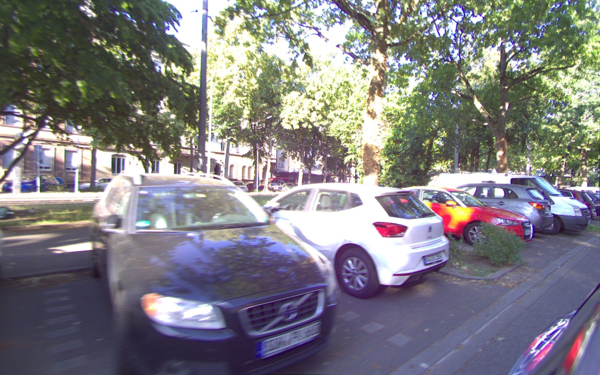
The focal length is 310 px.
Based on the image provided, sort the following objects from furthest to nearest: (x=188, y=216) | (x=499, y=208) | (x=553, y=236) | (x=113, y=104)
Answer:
(x=113, y=104) > (x=553, y=236) > (x=499, y=208) > (x=188, y=216)

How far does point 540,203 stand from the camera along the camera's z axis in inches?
349

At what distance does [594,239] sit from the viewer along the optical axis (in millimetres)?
9058

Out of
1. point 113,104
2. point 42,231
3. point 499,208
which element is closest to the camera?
point 42,231

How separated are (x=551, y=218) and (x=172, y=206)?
1016 centimetres

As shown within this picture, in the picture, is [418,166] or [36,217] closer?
[36,217]

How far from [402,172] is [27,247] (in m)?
27.6

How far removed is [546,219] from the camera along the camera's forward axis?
28.5 ft

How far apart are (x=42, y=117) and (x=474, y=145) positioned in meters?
28.7

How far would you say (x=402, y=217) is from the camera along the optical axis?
3.92m

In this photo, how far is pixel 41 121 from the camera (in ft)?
29.2

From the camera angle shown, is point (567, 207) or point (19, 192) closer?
point (567, 207)

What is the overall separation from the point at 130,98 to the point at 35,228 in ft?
12.1

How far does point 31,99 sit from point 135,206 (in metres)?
8.10

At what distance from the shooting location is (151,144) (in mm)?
11496

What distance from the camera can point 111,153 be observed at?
3377cm

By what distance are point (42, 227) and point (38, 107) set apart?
11.2 ft

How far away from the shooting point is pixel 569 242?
8416mm

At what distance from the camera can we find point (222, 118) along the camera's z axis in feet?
92.8

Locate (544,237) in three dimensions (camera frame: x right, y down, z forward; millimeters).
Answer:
(7354, 1524, 9163)

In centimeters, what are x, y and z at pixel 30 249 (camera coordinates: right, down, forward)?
(-466, 110, 545)

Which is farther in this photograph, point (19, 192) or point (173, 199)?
point (19, 192)

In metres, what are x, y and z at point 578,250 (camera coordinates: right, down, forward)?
(6.70, 1.51, 7.37)
